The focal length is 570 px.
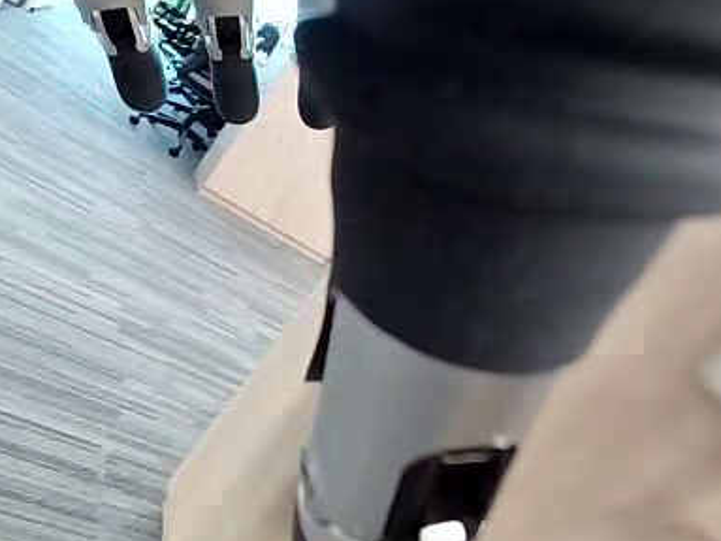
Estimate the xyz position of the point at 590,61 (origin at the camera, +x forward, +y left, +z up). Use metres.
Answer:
(0.048, -0.019, 0.017)

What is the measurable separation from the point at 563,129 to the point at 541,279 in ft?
0.050

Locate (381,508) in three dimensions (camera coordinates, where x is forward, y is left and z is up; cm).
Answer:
(7.6, -0.2, -3.0)

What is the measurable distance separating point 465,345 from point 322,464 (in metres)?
0.030

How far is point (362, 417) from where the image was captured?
7.2cm

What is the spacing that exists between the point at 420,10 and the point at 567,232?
0.024 metres

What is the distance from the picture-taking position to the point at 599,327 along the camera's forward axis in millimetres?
65

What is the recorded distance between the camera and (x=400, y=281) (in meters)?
0.062

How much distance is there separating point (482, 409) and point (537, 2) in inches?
1.65

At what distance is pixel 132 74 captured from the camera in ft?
0.581

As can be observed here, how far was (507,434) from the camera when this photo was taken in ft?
0.225

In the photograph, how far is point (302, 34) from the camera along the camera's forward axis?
2.40 inches

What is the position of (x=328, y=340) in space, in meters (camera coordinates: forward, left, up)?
(0.084, 0.005, -0.010)

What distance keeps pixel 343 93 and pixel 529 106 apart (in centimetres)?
1.8

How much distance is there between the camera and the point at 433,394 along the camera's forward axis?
0.218ft

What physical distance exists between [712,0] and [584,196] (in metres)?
0.017

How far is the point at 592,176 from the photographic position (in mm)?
52

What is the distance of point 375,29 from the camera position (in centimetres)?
5.3
